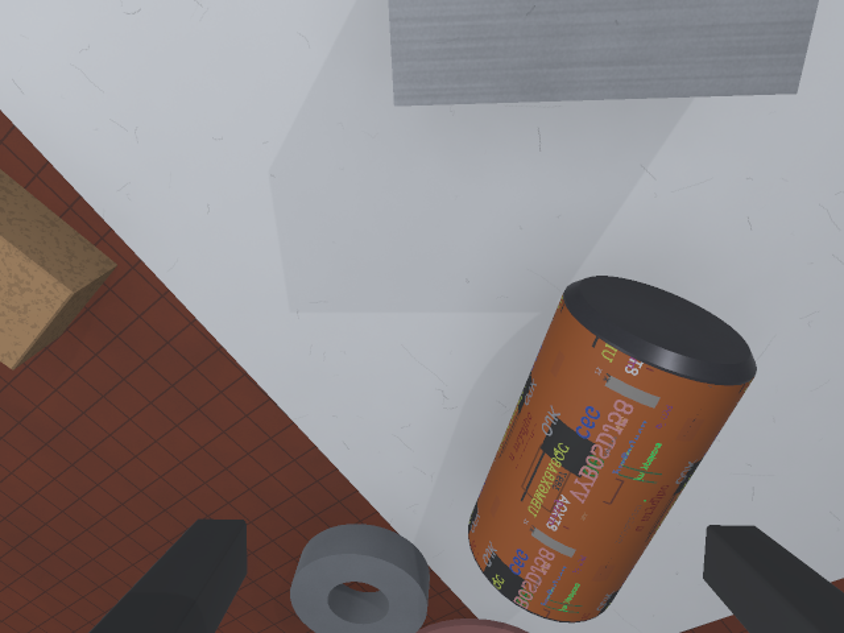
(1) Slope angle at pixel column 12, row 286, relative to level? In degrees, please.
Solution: 0 degrees
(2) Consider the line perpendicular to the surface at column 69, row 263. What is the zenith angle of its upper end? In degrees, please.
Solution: 90 degrees
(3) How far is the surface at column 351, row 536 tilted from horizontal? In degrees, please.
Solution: 90 degrees
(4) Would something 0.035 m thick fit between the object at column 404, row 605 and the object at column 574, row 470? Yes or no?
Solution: yes
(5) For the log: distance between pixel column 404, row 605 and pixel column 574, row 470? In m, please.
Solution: 0.151 m
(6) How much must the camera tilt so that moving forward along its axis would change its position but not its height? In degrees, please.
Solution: 63 degrees
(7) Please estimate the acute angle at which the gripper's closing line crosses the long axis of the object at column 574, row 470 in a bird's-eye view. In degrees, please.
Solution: 76 degrees
